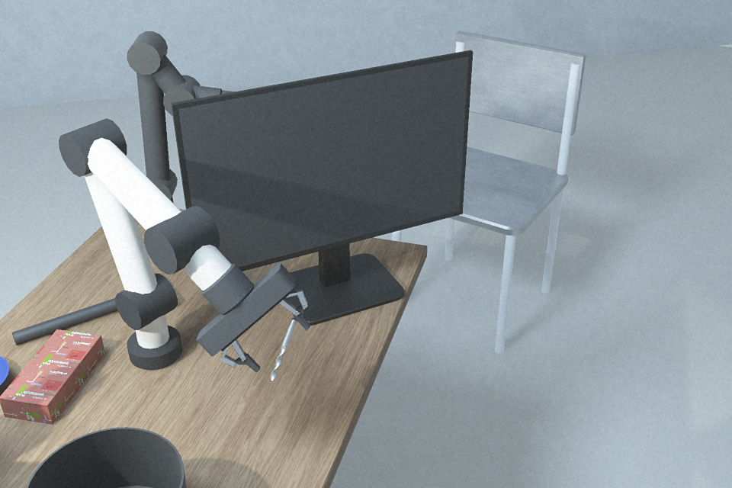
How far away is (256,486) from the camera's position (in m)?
1.199

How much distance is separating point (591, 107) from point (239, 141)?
3.221m

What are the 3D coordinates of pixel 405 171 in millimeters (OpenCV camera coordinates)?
(73, -134, 1538)

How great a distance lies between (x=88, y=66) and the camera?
4.254 meters

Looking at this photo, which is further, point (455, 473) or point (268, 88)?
point (455, 473)

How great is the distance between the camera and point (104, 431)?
113.7cm

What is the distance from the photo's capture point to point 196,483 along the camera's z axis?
120.6cm

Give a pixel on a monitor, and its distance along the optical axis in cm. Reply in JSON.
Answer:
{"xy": [329, 171], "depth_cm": 146.4}

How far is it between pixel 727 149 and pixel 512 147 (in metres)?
0.983

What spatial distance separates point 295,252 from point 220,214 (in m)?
0.173

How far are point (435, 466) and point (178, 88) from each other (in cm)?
123.6

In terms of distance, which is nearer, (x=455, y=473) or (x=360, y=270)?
(x=360, y=270)

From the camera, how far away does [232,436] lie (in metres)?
1.284

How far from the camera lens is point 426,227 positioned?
3.237m

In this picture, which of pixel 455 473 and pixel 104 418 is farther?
pixel 455 473

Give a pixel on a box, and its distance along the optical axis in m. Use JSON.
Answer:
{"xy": [52, 377], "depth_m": 1.341}

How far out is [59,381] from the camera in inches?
52.41

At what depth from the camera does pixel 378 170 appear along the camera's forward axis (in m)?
1.510

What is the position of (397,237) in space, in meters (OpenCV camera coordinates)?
(0.100, -0.020, 2.606)
